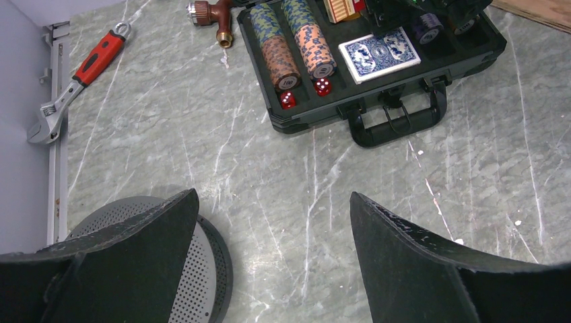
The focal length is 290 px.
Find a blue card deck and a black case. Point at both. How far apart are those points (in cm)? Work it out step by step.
Blue card deck: pixel (377, 56), depth ≈ 38.8 cm
Black case: pixel (456, 56), depth ≈ 38.4 cm
Difference across the image ≈ 10.5 cm
Depth difference = 38.8 - 38.4 = 0.4 cm
Straight-line distance = sqrt(difference across the image^2 + depth difference^2) = sqrt(10.5^2 + 0.4^2) = 10.5 cm
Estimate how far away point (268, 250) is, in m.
0.378
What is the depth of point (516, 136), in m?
0.395
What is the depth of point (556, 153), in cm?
38.2
